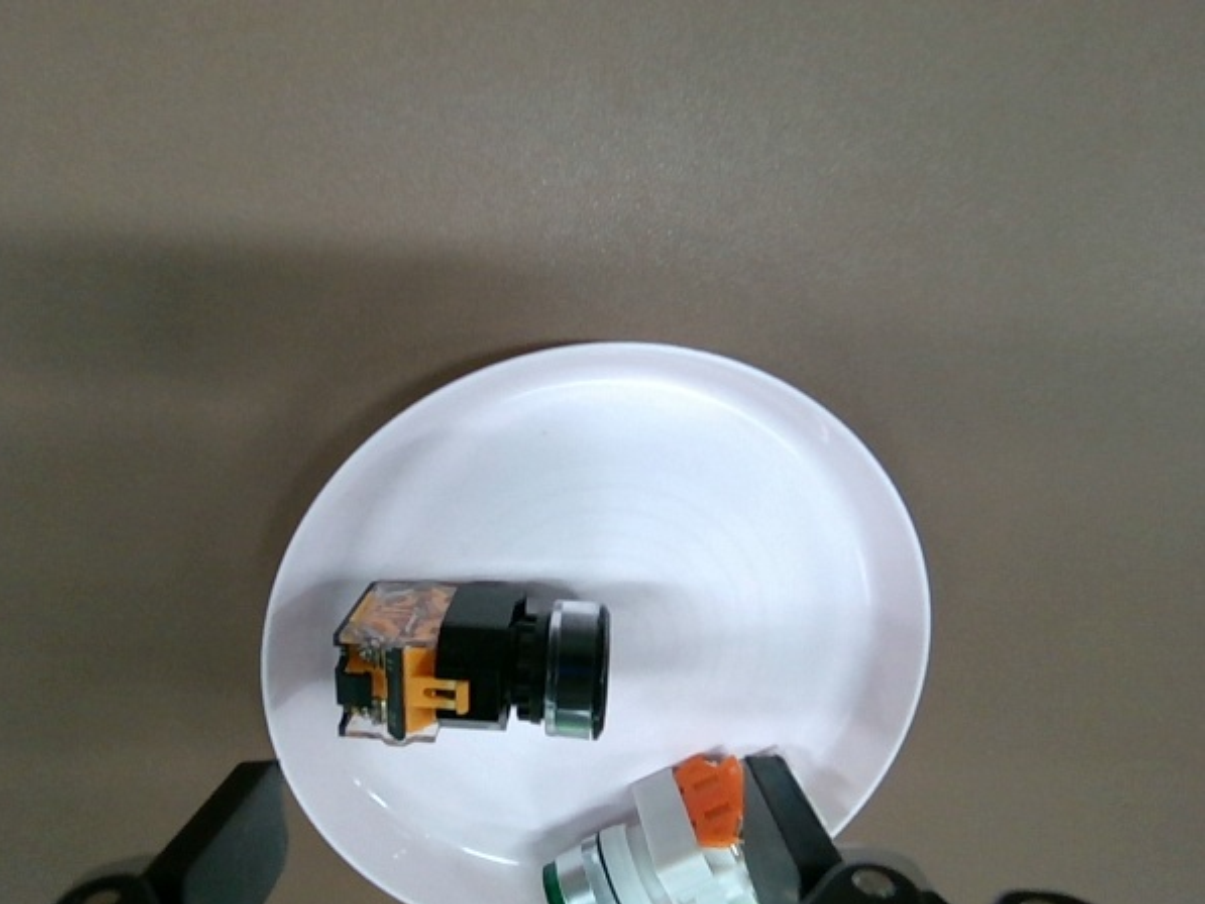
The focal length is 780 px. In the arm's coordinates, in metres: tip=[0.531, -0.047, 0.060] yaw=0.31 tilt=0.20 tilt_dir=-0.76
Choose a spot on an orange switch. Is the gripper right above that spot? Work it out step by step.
Orange switch: at (469, 662)
Spot straight below the gripper: (507, 704)
Offset right in the picture ≈ -0.008 m
Offset up in the picture ≈ 0.011 m
Picture right, in the arm's axes = (cos(yaw), sin(yaw)) = (cos(0.31), sin(0.31)) = (0.952, 0.305)
Picture up, in the arm's axes = (-sin(yaw), cos(yaw)) = (-0.305, 0.952)
Move = offset right * picture right + offset up * picture up = -0.008 * (0.952, 0.305) + 0.011 * (-0.305, 0.952) = (-0.011, 0.008) m
Target = tip + move = (0.531, -0.047) + (-0.011, 0.008) = (0.520, -0.039) m
Distance to move = sqrt((-0.011)^2 + 0.008^2) = 0.014 m
Lined up (within 0.02 m)? 0.014 < 0.02, so yes
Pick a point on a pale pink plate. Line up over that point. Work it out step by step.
Pale pink plate: at (721, 525)
Spot straight below the gripper: (507, 704)
Offset right in the picture ≈ 0.063 m
Offset up in the picture ≈ 0.030 m
Picture right, in the arm's axes = (cos(yaw), sin(yaw)) = (cos(0.31), sin(0.31)) = (0.952, 0.305)
Picture up, in the arm's axes = (-sin(yaw), cos(yaw)) = (-0.305, 0.952)
Move = offset right * picture right + offset up * picture up = 0.063 * (0.952, 0.305) + 0.030 * (-0.305, 0.952) = (0.051, 0.048) m
Target = tip + move = (0.531, -0.047) + (0.051, 0.048) = (0.582, 0.001) m
Distance to move = sqrt(0.051^2 + 0.048^2) = 0.070 m
Already lined up (within 0.02 m)? 0.070 >= 0.02, so no
